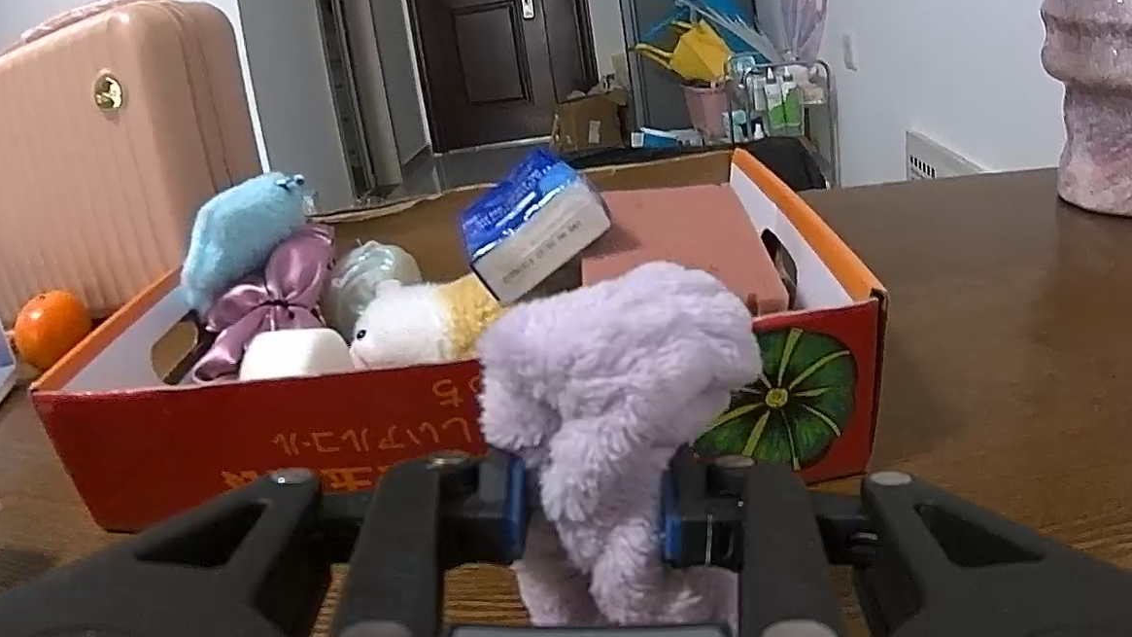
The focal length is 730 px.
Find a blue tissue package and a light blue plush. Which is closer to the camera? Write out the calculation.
Blue tissue package: at (541, 216), depth ≈ 26.6 cm
Light blue plush: at (239, 225), depth ≈ 34.0 cm
Depths: 26.6 < 34.0
Closer: blue tissue package
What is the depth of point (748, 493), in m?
0.089
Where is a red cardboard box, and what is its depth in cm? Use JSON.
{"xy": [148, 448], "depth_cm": 23.1}
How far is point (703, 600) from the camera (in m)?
0.103
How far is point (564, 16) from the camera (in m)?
4.557
